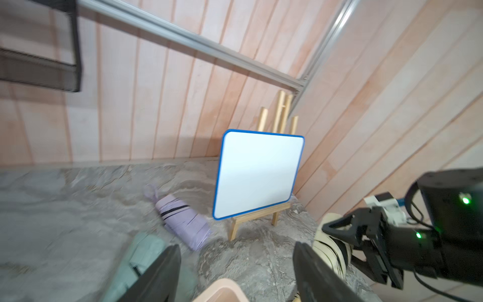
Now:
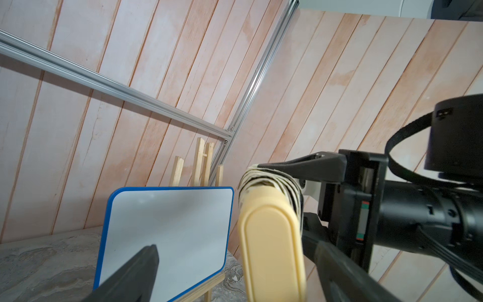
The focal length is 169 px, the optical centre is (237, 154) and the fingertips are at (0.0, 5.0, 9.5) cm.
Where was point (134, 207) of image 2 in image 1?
[238, 144]
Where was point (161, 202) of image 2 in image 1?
[254, 143]
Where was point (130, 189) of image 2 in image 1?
[235, 130]
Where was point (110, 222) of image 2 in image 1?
[223, 153]
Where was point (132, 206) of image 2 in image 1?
[236, 143]
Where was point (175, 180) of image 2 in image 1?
[260, 127]
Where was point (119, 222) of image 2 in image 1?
[228, 153]
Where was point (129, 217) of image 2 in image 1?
[234, 150]
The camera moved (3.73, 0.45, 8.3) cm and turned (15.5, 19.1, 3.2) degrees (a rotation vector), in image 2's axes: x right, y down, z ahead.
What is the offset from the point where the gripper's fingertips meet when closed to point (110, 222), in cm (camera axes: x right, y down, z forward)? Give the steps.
Match in image 1: (223, 153)
Lens distortion: small
Without the rotation = (223, 153) rotated by (-15.5, -19.1, -3.2) degrees = (162, 205)
Parallax in x = 162 − 110 = 52 px
Pixels from centre = 162 − 237 = -75 px
Depth = (focal length × move right − pixels from centre × move ahead) / parallax = (169 × 3.73 − (-75) × 8.3) / 52 = (630.37 − (-622.5)) / 52 = 1252.87 / 52 = 24.1 cm
Right of the camera ≈ -18.1 cm
Down from the camera ≈ 9.1 cm
From the fingertips = (right, down, depth) − fingertips = (-18.1, 9.1, 24.1) − (0.0, 5.0, 9.5) = (-18.1, 4.1, 14.6) cm
Would the fingertips close on that exact spot? no
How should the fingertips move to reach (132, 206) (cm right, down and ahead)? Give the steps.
Match in image 1: (236, 143)
Lens distortion: small
Without the rotation = (236, 143) rotated by (-15.5, -19.1, -3.2) degrees = (177, 192)
Parallax in x = 177 − 132 = 45 px
Pixels from centre = 177 − 237 = -60 px
Depth = (focal length × move right − pixels from centre × move ahead) / parallax = (169 × 3.73 − (-60) × 8.3) / 45 = (630.37 − (-498)) / 45 = 1128.37 / 45 = 25.1 cm
Right of the camera ≈ -15.6 cm
Down from the camera ≈ 7.2 cm
From the fingertips = (right, down, depth) − fingertips = (-15.6, 7.2, 25.1) − (0.0, 5.0, 9.5) = (-15.6, 2.2, 15.6) cm
Would the fingertips close on that exact spot? no
